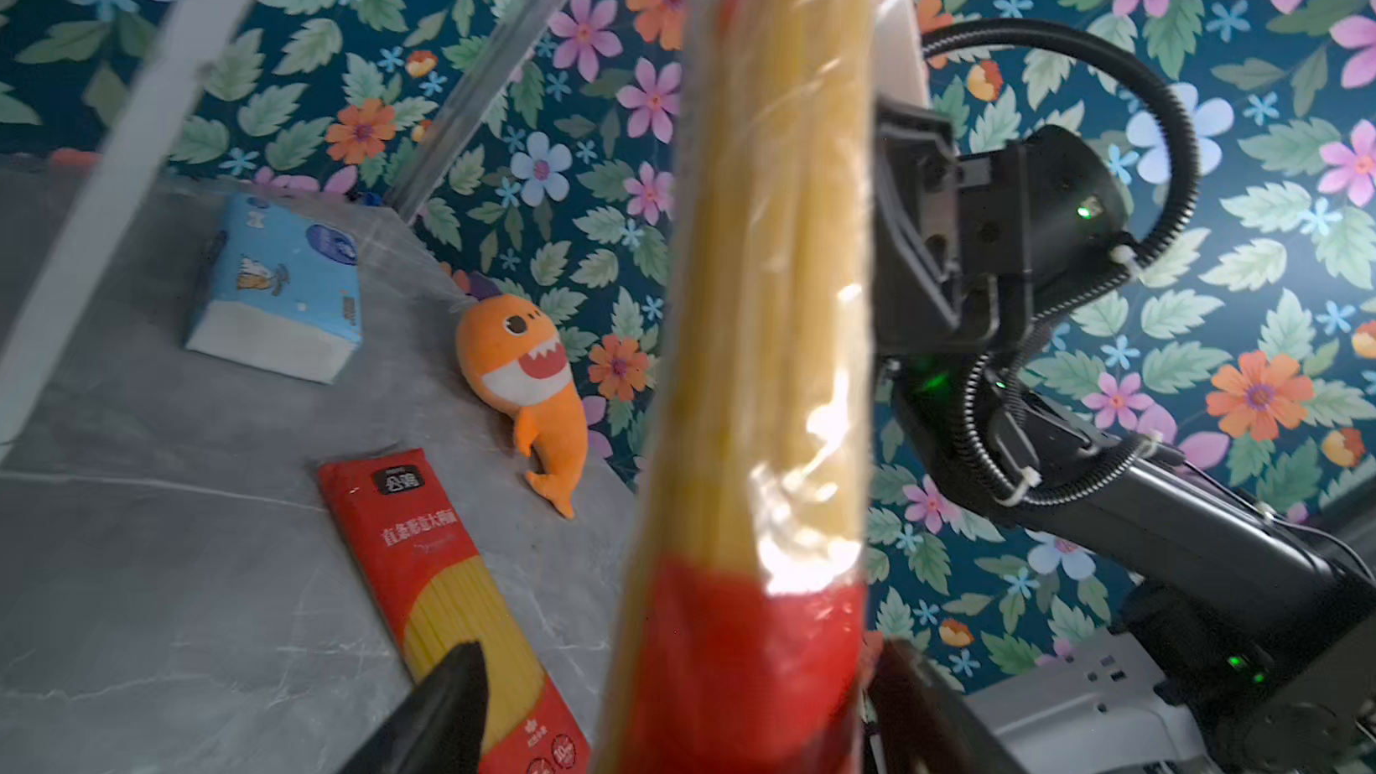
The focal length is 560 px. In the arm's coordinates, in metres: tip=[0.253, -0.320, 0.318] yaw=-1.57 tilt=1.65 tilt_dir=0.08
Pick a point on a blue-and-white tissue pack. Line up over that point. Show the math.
Blue-and-white tissue pack: pixel (281, 309)
Spot straight below the gripper: below the picture
Error right in the picture ~ -0.198 m
Error up in the picture ~ 0.332 m
Picture right, in the arm's axes = (cos(yaw), sin(yaw)) = (cos(-1.57), sin(-1.57)) = (0.001, -1.000)
Picture up, in the arm's axes = (-sin(yaw), cos(yaw)) = (1.000, 0.001)
Move = error right * picture right + error up * picture up = -0.198 * (0.001, -1.000) + 0.332 * (1.000, 0.001) = (0.332, 0.198) m
New position = tip + move = (0.253, -0.320) + (0.332, 0.198) = (0.585, -0.122) m
Distance to move = sqrt(0.332**2 + 0.198**2) = 0.387 m
Lined up already (within 0.02 m)? 0.387 >= 0.02, so no
